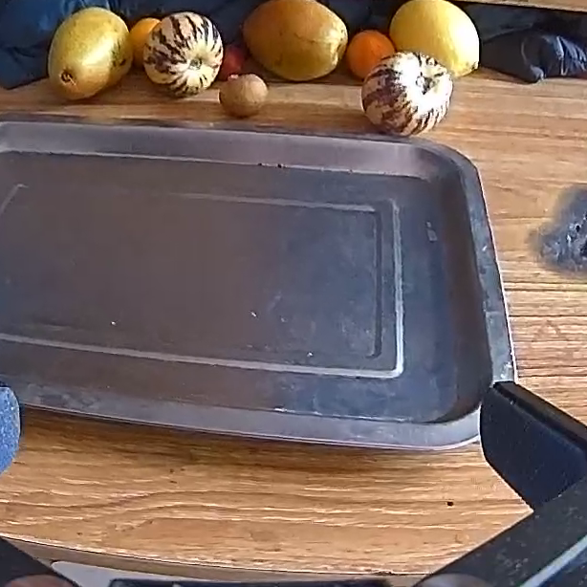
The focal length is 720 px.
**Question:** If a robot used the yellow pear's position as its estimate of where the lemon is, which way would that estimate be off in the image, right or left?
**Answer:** left

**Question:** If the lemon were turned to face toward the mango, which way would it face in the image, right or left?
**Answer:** left

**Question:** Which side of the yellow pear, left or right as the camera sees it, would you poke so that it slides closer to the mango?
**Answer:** left

